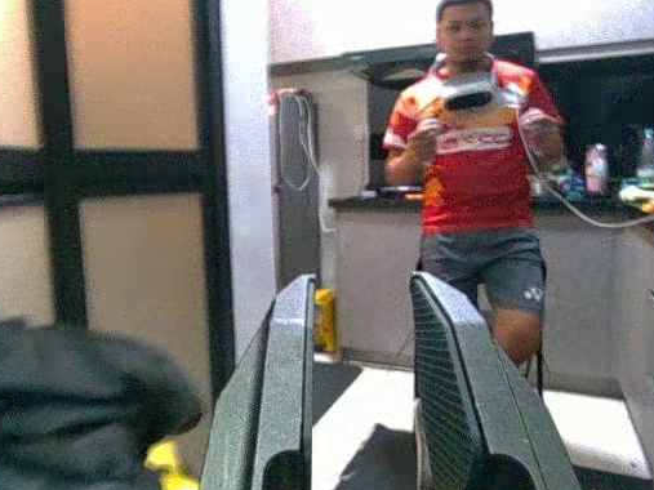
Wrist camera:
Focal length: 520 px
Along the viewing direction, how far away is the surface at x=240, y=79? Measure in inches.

45.3 inches

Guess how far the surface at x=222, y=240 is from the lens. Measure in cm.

112.0 centimetres

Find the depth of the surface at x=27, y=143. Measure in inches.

31.5 inches

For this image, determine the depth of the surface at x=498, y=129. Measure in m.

1.457 metres

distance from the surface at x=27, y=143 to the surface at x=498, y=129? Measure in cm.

116.1 centimetres

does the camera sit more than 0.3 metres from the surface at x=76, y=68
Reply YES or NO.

YES

